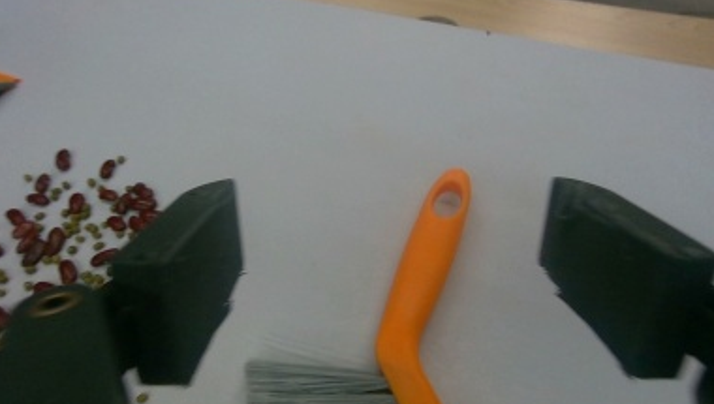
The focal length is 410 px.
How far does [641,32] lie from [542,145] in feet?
0.580

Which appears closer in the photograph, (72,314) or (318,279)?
(72,314)

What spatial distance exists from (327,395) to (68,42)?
36.5 cm

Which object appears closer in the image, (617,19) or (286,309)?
(286,309)

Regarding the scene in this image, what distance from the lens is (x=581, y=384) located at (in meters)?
0.176

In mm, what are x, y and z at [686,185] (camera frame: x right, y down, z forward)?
(190, -10, 231)

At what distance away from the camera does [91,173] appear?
0.868 feet

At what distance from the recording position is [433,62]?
307 millimetres

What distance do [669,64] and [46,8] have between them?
1.739 feet

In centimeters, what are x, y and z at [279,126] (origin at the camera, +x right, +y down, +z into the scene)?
(-5.3, -5.1, 27.8)

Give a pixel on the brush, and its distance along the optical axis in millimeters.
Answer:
(425, 273), 196 millimeters

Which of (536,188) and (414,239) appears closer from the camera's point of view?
(414,239)

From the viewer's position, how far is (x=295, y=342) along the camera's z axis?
19.5 centimetres

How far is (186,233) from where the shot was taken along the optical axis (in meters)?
0.074

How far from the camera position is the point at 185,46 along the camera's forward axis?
1.110ft

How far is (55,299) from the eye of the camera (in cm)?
6.5

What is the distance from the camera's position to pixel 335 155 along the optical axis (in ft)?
0.855

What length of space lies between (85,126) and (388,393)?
0.272 metres
